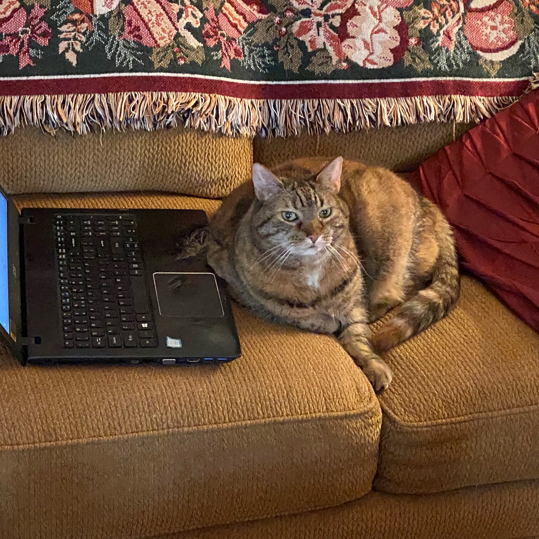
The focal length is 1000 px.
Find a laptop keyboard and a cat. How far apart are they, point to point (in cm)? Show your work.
Laptop keyboard: pixel (102, 282), depth: about 128.2 cm
Cat: pixel (335, 254), depth: about 134.3 cm
Gap across the image: about 30.4 cm
Depth gap = 134.3 - 128.2 = 6.1 cm
Distance = sqrt(gap across the image^2 + depth gap^2) = sqrt(30.4^2 + 6.1^2) = 31.0 cm
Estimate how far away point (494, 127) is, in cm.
152.2
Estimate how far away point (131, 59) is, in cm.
140.8
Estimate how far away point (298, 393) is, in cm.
120.3
